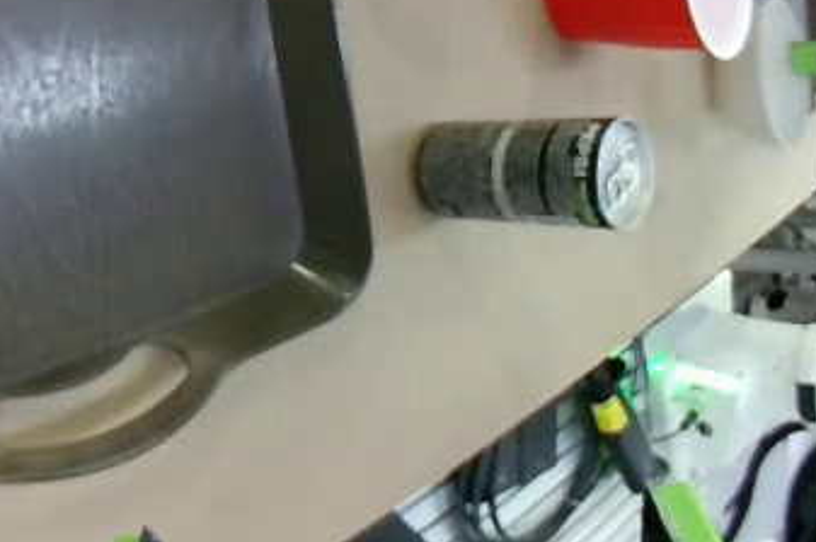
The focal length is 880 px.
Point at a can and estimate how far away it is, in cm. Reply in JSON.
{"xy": [584, 175], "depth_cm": 37.6}
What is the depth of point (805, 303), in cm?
266.9
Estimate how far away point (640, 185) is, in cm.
39.7
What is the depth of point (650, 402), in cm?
94.7
